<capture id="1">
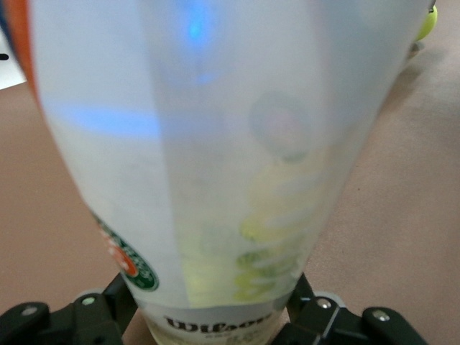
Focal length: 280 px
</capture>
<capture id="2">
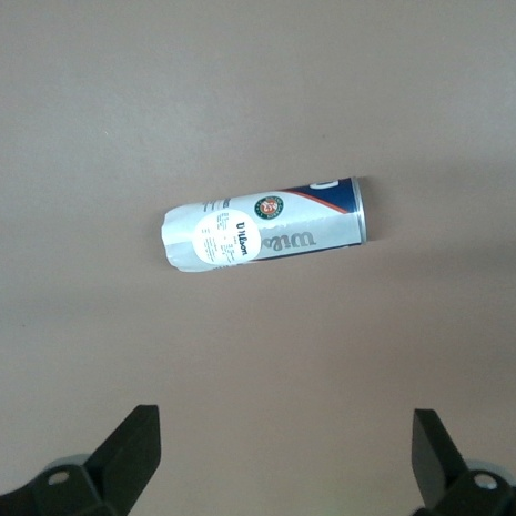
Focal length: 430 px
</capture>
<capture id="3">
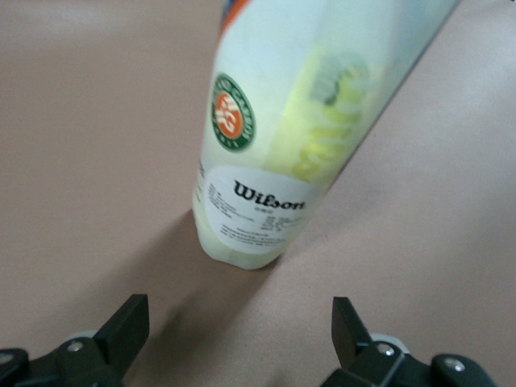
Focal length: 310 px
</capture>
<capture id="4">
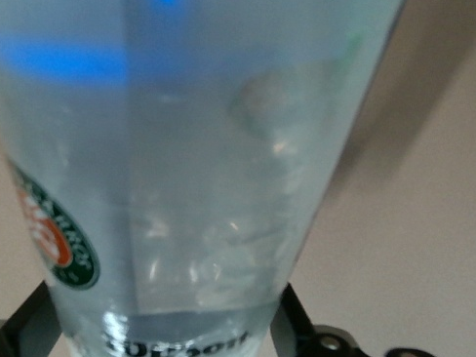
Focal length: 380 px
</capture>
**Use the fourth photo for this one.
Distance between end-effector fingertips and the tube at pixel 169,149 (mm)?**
114 mm.

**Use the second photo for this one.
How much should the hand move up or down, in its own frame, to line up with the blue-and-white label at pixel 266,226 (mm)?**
Up 83 mm.

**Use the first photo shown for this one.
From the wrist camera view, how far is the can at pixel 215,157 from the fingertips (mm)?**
125 mm.

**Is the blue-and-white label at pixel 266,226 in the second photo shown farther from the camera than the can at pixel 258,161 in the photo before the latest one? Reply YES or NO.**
YES.

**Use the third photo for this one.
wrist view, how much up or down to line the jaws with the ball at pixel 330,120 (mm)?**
Up 93 mm.

